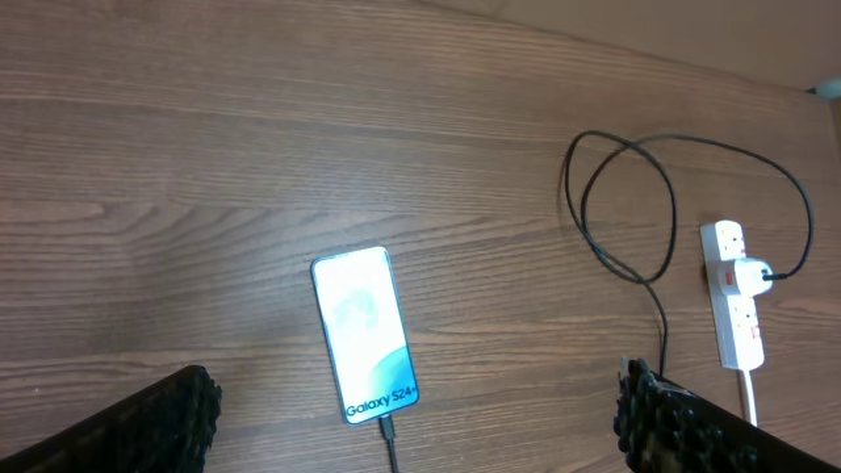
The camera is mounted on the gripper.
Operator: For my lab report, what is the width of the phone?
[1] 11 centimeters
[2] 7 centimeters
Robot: [2] 7 centimeters
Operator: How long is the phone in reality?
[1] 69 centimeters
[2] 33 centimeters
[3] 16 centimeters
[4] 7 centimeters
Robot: [3] 16 centimeters
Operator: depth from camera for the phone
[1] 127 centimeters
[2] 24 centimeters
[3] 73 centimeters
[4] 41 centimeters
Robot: [4] 41 centimeters
